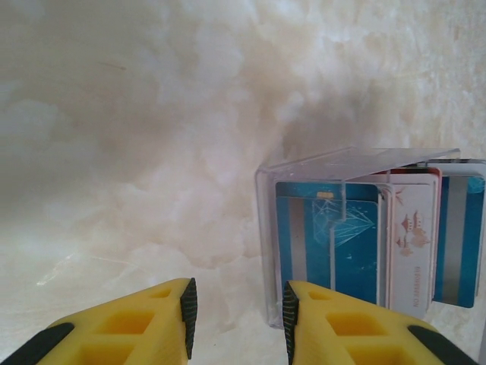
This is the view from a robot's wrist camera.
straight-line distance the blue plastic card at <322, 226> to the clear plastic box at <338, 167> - 1.5 inches
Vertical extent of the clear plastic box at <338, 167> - 1.8 inches
